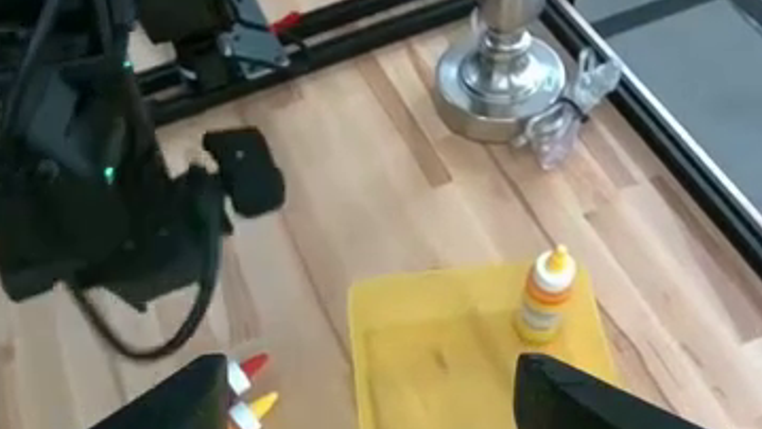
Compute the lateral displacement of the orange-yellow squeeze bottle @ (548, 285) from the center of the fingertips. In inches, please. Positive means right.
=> +6.1
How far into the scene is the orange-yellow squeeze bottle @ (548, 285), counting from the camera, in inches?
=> 19.8
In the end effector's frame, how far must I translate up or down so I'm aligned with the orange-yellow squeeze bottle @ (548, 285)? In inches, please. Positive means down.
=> +5.1
